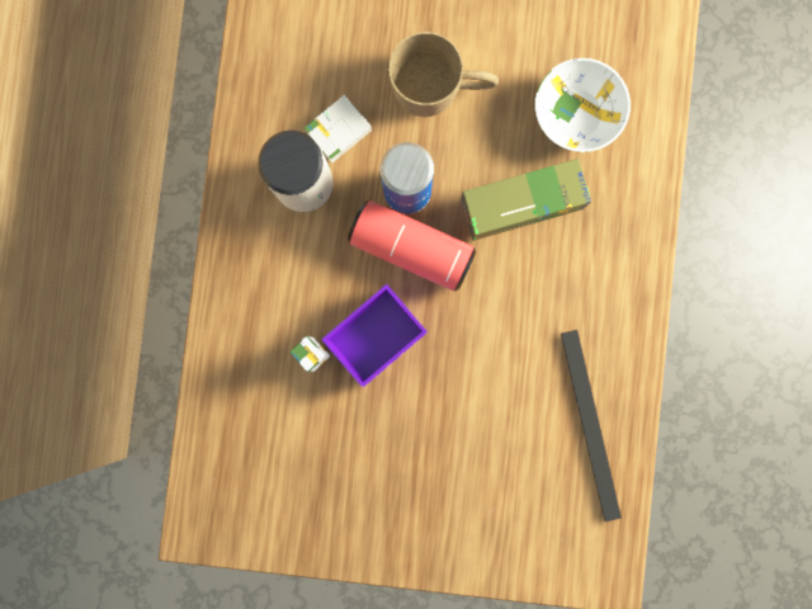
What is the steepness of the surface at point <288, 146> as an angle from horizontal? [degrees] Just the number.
0
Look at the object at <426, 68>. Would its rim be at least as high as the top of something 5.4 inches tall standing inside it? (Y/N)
N
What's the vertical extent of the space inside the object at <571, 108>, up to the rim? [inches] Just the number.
1.5
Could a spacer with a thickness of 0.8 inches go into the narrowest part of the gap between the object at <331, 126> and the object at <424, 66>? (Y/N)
Y
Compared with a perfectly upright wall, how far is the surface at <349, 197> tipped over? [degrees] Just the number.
90
